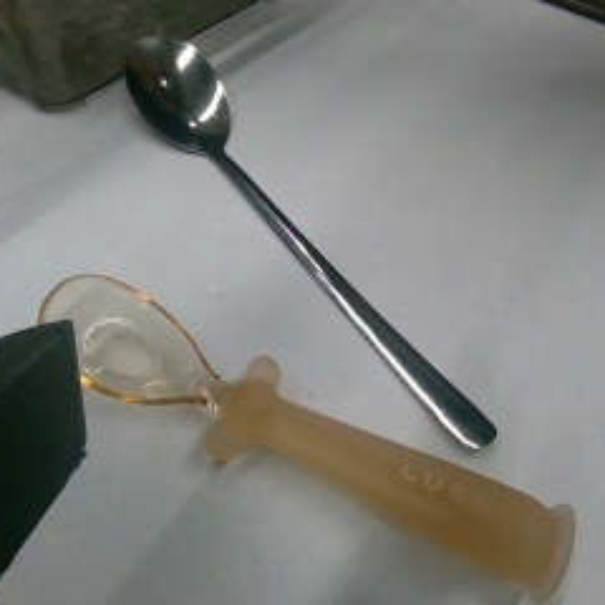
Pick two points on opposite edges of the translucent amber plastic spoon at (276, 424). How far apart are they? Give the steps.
Real size: about 14.1 cm
Opposite edges: (44, 308), (562, 568)
Apparent size = sqrt((562 - 44)^2 + (568 - 308)^2) = 580 px
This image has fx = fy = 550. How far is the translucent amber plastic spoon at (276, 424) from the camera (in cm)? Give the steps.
Depth = focal length * real size / apparent size = 550 * 14.1 / 580 = 13.4 cm
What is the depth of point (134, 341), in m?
0.15
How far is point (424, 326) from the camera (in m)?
0.16
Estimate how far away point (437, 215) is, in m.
0.19
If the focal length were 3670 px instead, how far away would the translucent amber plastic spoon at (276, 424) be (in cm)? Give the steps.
Depth = focal length * real size / apparent size = 3670 * 14.1 / 580 = 89.2 cm
